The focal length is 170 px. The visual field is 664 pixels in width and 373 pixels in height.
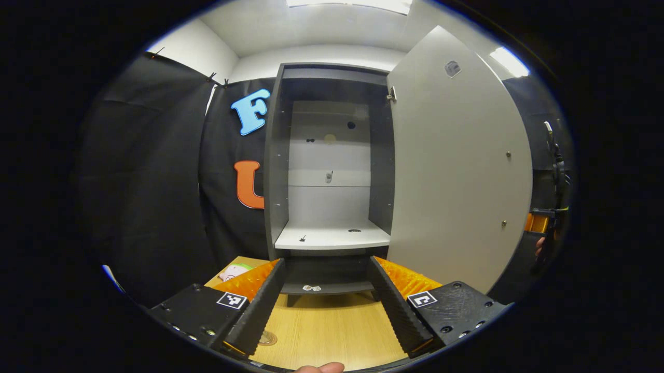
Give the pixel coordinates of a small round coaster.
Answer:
(267, 338)

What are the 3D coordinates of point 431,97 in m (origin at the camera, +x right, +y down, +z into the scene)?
(0.208, -0.215, 0.243)

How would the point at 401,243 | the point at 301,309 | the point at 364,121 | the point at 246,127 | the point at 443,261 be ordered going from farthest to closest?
1. the point at 246,127
2. the point at 364,121
3. the point at 301,309
4. the point at 401,243
5. the point at 443,261

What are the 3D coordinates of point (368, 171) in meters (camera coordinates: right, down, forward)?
(0.164, -0.085, 0.705)

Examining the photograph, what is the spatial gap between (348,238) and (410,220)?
0.649 ft

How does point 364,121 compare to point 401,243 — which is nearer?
point 401,243

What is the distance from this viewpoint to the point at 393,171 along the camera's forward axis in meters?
0.474

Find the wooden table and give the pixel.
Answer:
(332,331)

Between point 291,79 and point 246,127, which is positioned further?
point 246,127

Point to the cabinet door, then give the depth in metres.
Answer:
(456, 171), 0.217 metres

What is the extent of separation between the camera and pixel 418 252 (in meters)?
0.303

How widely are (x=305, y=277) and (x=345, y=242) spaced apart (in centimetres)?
24.8

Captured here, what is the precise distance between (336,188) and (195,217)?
82.4 cm

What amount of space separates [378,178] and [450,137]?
0.383m

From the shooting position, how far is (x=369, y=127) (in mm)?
694

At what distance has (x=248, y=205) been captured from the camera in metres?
0.852

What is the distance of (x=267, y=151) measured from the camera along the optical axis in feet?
1.233

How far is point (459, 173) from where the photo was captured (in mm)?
209

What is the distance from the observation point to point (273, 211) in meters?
0.414

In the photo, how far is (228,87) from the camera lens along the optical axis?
820 millimetres
